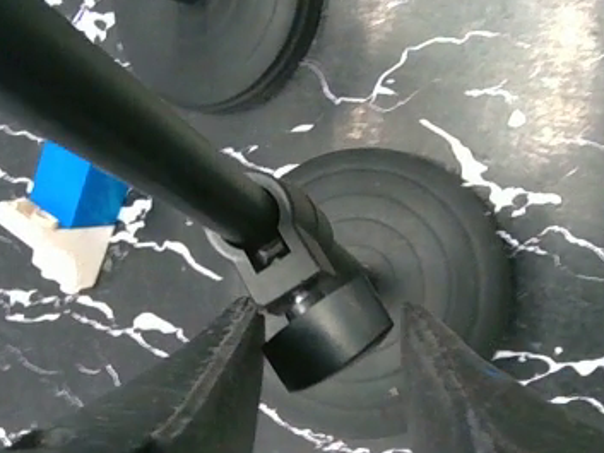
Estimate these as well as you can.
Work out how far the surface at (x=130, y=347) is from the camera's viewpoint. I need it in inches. It's 14.4 inches away.
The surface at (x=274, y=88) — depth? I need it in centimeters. 30.8 centimeters from the camera.
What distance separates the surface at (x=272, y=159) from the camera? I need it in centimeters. 31.3 centimeters.
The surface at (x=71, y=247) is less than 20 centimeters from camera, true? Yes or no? no
